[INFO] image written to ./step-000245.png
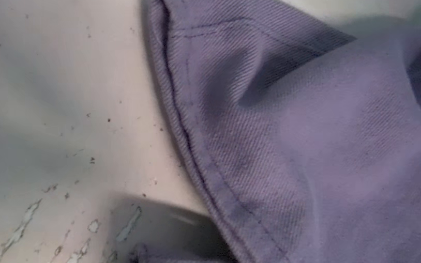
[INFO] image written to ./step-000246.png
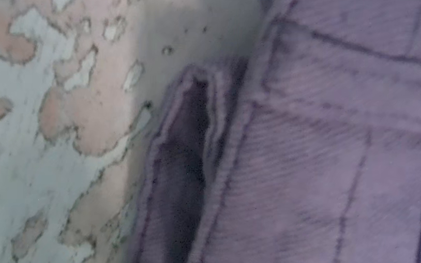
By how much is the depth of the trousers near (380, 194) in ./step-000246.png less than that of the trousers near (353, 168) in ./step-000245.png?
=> 4.1 inches
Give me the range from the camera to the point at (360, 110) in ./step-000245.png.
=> approximately 7.6 inches
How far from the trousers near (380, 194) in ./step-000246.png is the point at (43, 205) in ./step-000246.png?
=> approximately 3.1 inches
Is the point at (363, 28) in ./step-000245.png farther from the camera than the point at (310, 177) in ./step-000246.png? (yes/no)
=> yes
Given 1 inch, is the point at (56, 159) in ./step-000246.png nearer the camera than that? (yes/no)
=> no
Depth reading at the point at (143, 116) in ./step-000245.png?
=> approximately 5.7 inches
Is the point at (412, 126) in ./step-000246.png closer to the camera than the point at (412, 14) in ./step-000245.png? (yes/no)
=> yes
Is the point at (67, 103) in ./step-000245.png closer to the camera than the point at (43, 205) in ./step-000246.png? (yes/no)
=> no
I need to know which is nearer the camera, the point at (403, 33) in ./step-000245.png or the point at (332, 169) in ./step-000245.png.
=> the point at (332, 169) in ./step-000245.png
